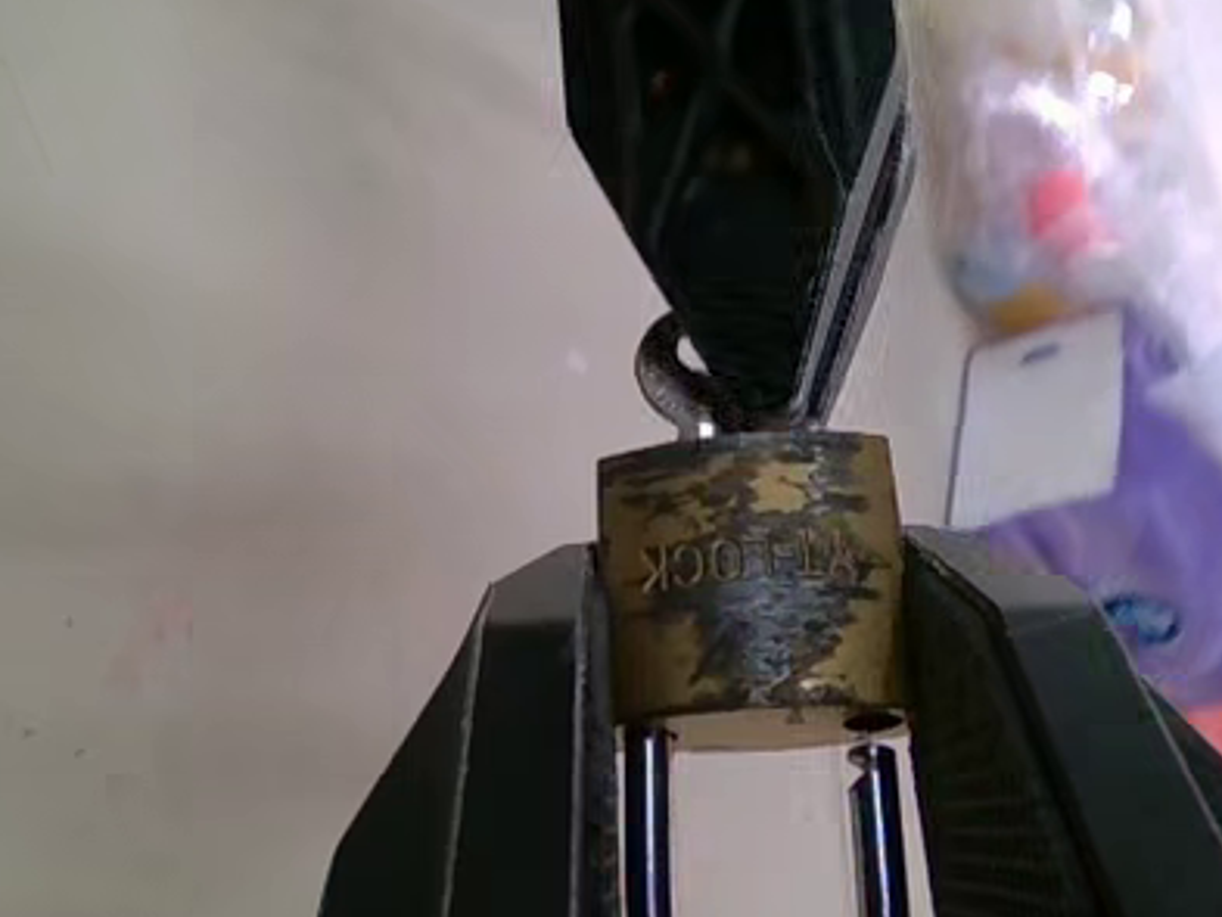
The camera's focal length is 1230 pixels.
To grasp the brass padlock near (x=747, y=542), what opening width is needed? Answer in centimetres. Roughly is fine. 2 centimetres
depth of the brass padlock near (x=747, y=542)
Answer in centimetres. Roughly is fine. 9 centimetres
